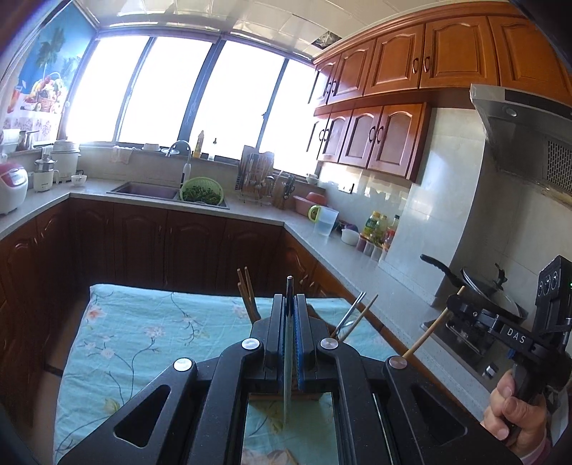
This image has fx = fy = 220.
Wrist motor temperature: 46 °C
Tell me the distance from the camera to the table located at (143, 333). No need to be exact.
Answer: 0.4 m.
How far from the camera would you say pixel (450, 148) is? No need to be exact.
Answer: 0.8 m.
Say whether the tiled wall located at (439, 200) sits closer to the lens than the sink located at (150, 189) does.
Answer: Yes.
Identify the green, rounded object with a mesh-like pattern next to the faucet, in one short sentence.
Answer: It is a green basket or colander.
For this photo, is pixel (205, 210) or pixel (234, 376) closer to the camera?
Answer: Pixel (234, 376).
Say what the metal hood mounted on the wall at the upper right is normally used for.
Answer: Extracting smoke and cooking fumes
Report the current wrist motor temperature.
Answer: 46 °C
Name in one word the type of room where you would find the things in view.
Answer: Kitchen
